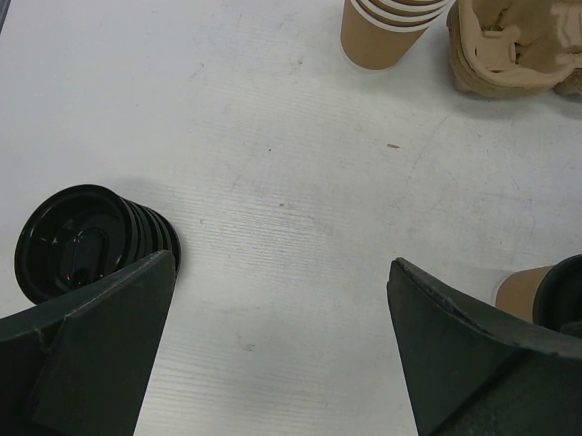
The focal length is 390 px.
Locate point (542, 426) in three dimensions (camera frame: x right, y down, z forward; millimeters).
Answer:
(38, 32, 59)

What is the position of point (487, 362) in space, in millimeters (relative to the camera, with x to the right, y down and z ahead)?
(36, 27, 72)

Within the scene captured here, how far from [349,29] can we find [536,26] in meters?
0.179

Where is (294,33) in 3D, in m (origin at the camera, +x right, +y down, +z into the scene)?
(0.004, -0.186, 0.395)

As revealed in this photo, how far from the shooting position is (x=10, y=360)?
65mm

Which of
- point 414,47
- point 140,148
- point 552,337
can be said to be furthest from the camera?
point 414,47

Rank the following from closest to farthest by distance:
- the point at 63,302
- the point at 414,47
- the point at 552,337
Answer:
the point at 552,337 → the point at 63,302 → the point at 414,47

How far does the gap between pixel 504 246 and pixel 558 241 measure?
0.185 feet

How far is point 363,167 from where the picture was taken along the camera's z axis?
37.7 centimetres

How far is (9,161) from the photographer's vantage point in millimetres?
356

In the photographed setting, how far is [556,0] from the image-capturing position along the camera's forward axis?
349 mm

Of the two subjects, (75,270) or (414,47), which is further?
(414,47)

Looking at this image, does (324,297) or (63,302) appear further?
(324,297)

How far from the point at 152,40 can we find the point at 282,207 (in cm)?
20.9

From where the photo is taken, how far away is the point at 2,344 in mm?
65

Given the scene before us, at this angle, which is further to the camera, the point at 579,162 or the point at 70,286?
the point at 579,162

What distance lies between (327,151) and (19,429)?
0.335m

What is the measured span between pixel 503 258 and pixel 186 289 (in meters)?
0.298

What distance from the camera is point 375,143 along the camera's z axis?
38.2 centimetres

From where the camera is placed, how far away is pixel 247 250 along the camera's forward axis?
35.8 cm

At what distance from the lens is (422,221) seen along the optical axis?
0.373 metres

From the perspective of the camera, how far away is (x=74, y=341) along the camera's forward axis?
0.274ft

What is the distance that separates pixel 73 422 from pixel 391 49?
34.7cm
